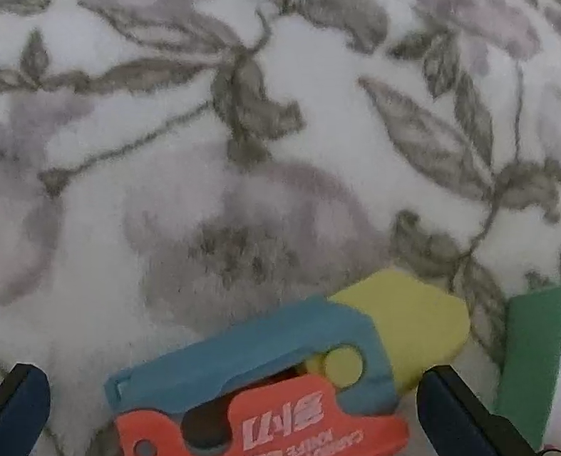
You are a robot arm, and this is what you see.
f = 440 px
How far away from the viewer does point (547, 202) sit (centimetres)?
Roughly 16 cm.
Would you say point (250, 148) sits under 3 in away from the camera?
no
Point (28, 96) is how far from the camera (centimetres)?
Roughly 13 cm from the viewpoint.
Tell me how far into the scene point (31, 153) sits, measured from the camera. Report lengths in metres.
Its depth is about 0.12 m.
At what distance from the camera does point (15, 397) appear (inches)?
The depth is 3 in.
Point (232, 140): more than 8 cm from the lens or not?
yes
